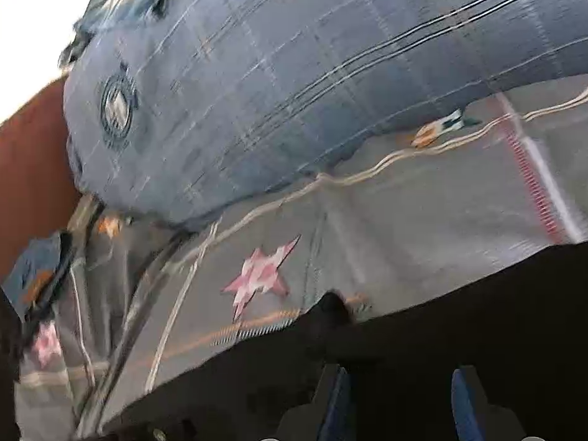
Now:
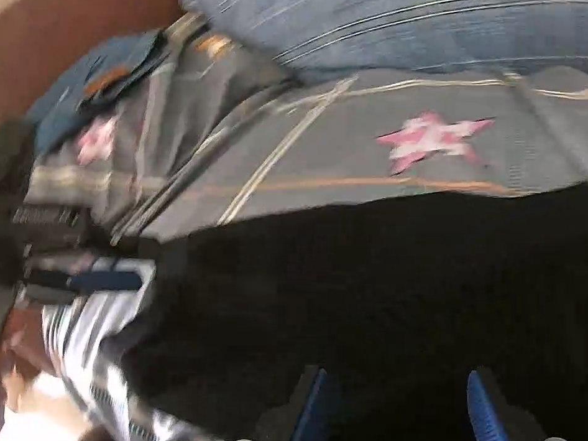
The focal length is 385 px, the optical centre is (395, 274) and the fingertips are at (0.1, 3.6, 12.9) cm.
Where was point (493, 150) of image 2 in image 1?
[293, 274]
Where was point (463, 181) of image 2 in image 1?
[270, 314]
